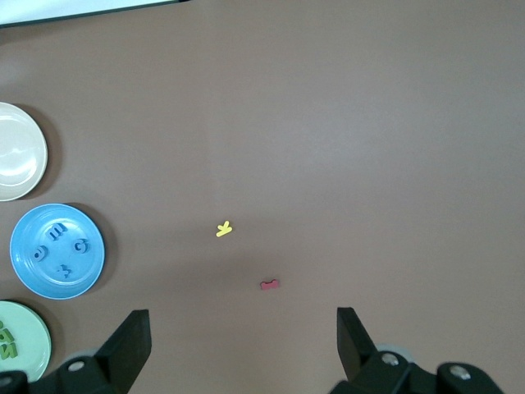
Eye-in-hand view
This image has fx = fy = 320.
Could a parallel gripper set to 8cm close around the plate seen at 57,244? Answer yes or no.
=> No.
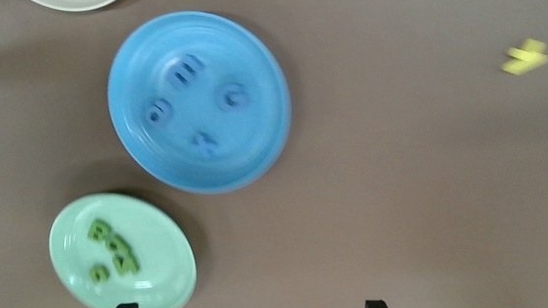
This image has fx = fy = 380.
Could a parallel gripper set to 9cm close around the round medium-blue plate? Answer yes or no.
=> No.
